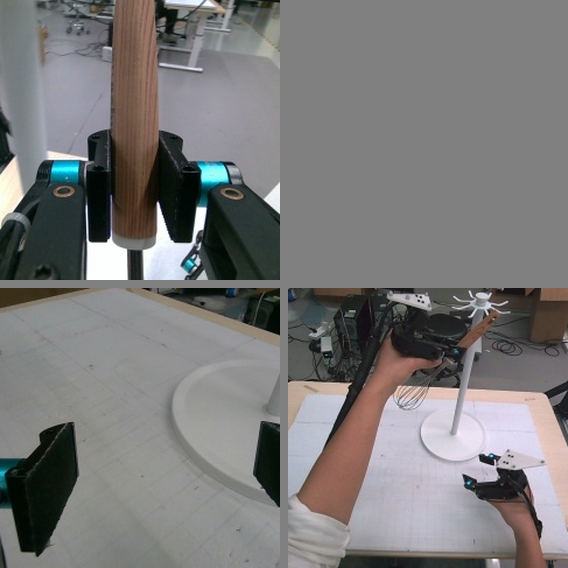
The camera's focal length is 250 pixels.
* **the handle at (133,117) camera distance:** 0.09 m
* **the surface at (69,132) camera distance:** 1.71 m
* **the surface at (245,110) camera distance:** 2.39 m
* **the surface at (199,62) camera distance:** 3.35 m
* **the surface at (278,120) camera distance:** 2.30 m
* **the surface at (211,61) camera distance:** 3.43 m
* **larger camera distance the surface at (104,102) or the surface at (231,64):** The surface at (231,64)
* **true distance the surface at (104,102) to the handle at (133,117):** 2.09 m
